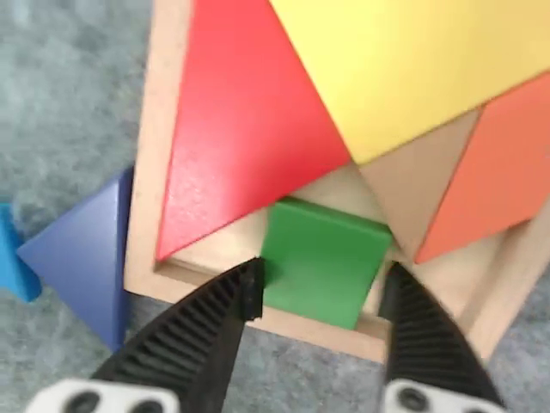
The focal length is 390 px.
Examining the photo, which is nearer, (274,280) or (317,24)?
(317,24)

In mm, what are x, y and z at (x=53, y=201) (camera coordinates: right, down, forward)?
(-79, 0, 143)

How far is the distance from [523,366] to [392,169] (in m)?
0.093

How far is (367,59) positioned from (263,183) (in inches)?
1.89

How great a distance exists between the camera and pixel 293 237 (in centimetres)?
13.3

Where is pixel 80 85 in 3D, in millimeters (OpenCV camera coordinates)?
(-61, -37, 126)

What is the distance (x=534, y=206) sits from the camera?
0.119m

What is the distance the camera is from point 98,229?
0.136 m

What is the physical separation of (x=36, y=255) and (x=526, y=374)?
0.612ft

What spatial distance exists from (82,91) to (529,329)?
173 millimetres

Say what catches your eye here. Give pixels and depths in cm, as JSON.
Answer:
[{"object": "red triangle", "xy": [241, 129], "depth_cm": 12.1}, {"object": "green square", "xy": [322, 259], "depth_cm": 13.4}, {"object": "dark blue triangle", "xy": [87, 259], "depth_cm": 14.1}, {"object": "square wooden tray", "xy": [159, 129], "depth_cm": 12.6}, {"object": "yellow triangle", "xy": [404, 60], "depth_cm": 11.1}]

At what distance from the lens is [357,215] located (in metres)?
0.137

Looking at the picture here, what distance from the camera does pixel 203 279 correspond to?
0.150 metres

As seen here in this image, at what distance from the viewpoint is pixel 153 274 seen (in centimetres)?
14.4

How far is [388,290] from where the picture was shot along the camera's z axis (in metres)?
0.124

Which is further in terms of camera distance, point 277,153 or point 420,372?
point 277,153

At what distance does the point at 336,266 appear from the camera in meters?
0.135

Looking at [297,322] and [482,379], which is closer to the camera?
[482,379]
